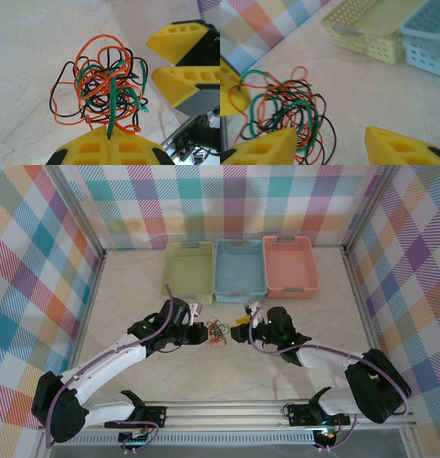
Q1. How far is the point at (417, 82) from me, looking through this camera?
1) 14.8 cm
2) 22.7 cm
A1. 2

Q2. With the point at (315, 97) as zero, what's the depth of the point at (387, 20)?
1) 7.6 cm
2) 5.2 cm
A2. 2

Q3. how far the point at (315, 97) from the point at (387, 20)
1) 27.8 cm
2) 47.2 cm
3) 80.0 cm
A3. 1

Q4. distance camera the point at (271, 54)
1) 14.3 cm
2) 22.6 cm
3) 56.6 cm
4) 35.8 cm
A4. 3

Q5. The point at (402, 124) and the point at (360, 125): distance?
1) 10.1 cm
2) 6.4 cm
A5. 2

